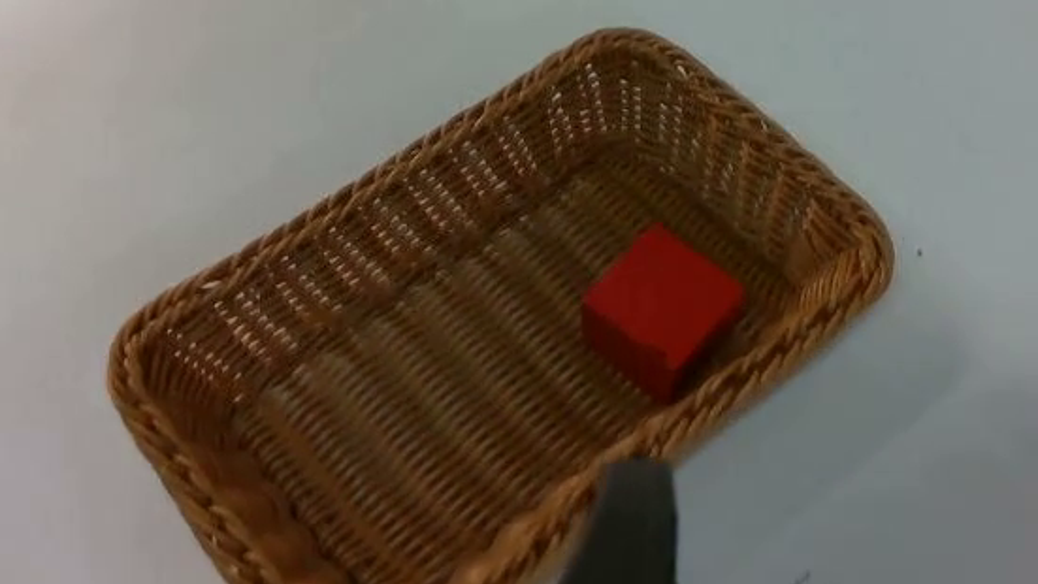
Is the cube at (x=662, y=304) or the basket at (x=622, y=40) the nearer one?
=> cube
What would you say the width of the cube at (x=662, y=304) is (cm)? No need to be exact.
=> 5
